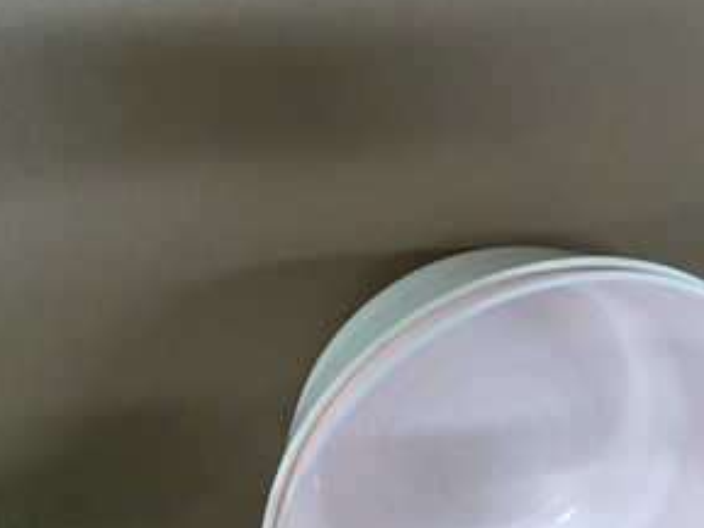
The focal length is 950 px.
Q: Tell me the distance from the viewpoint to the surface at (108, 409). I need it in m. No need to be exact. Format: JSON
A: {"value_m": 0.22}
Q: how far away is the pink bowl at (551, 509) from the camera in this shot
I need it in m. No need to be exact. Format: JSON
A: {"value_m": 0.24}
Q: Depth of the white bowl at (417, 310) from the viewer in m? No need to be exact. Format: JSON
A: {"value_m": 0.18}
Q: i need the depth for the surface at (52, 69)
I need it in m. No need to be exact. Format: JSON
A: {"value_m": 0.19}
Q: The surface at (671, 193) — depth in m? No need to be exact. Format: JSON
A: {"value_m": 0.22}
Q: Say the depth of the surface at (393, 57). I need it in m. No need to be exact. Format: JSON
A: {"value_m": 0.20}
